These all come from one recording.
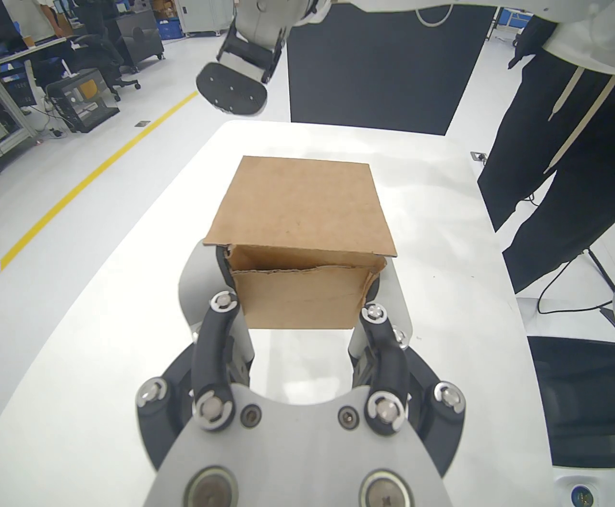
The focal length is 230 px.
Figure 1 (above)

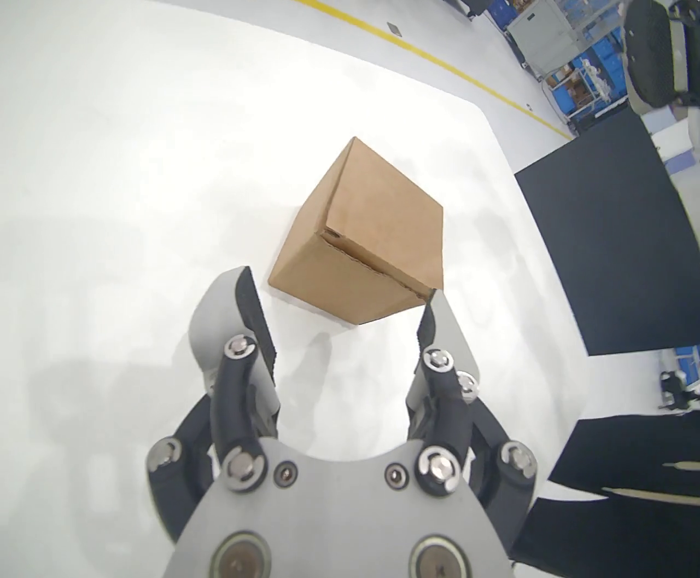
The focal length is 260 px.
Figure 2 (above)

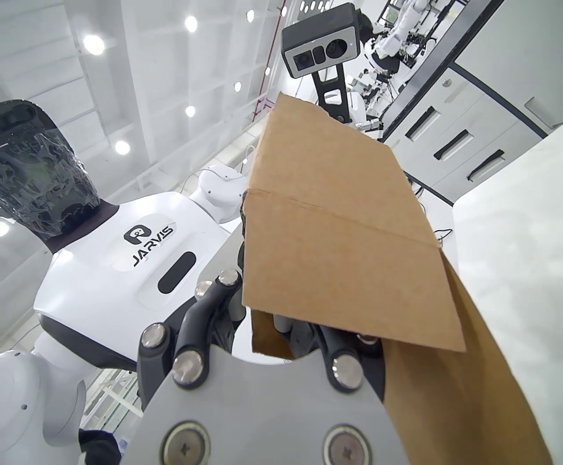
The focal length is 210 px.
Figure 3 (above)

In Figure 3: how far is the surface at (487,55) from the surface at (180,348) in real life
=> 85.8 cm
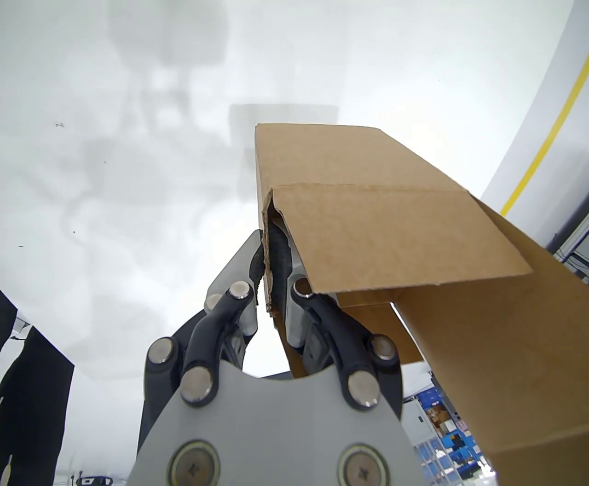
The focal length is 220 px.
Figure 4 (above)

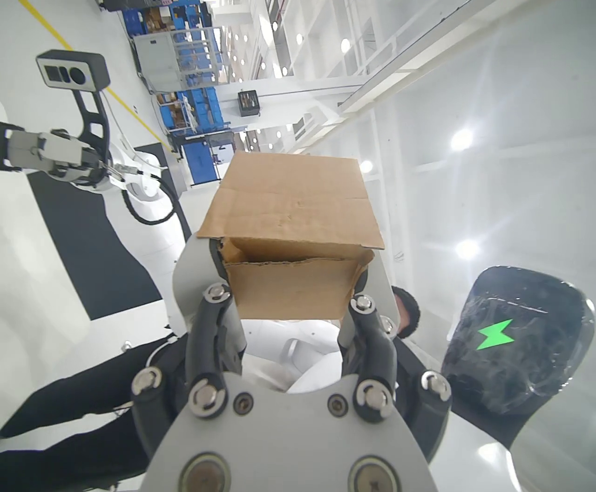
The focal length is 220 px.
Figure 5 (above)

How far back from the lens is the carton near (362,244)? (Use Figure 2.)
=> 13.0 cm
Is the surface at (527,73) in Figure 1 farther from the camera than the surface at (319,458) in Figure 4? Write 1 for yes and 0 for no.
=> 1
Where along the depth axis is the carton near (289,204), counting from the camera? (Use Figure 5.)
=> 11.3 cm
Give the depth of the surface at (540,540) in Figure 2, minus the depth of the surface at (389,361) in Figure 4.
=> 47.4 cm
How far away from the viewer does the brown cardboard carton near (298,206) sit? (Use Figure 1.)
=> 11.4 cm
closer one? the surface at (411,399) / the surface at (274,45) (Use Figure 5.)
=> the surface at (411,399)
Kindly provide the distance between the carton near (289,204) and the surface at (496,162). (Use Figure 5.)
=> 567.9 cm
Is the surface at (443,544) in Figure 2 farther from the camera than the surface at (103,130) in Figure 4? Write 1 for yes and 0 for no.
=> 0
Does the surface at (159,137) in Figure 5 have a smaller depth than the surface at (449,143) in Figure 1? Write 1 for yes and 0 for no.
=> 0
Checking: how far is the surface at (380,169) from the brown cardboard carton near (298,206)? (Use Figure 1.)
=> 40.9 cm
